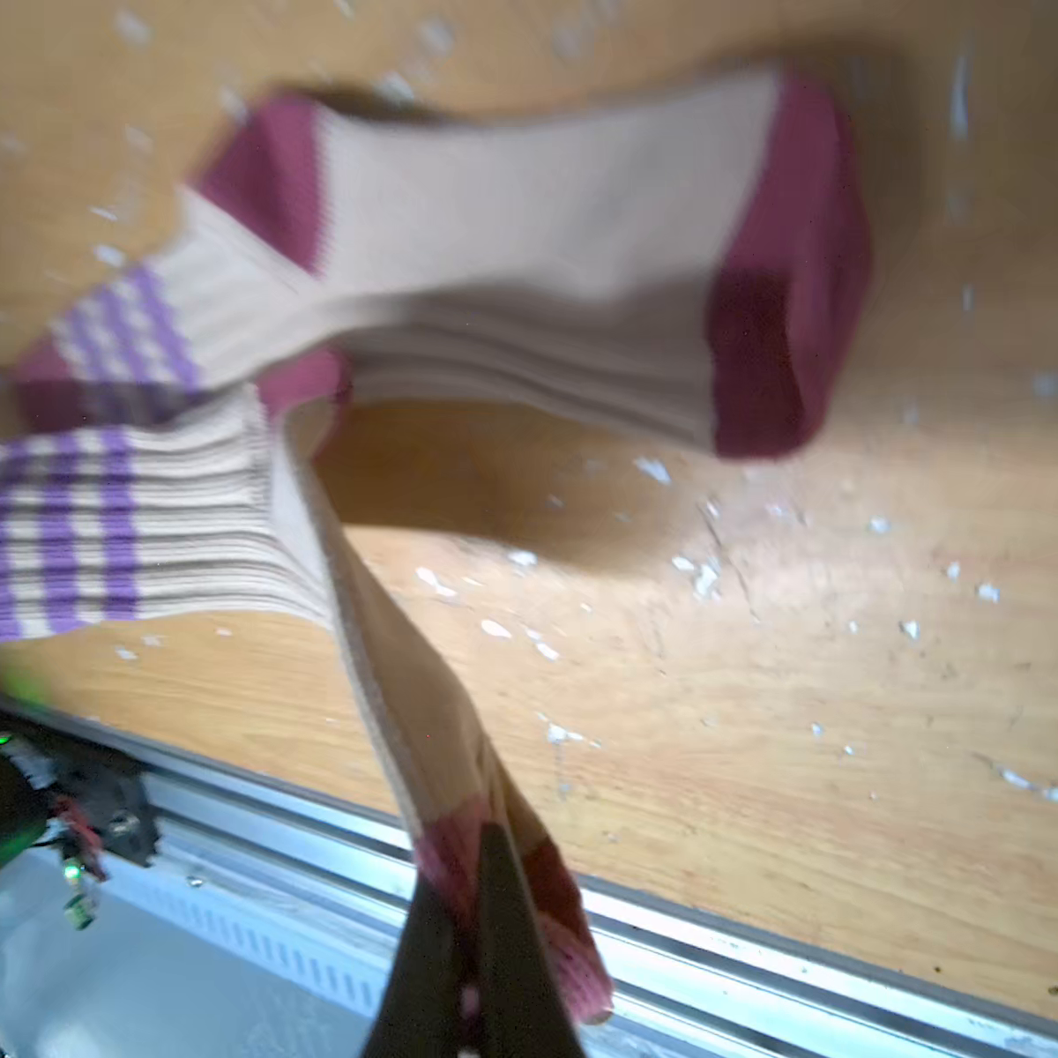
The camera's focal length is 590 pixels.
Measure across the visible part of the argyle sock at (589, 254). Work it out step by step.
Actual size ~ 19.8 cm
Edges: (176, 238), (869, 266)
Apparent size = sqrt((869 - 176)**2 + (266 - 238)**2) = 694 px
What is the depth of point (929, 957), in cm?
17.8
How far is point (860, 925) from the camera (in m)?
0.184
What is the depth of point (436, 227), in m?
0.162
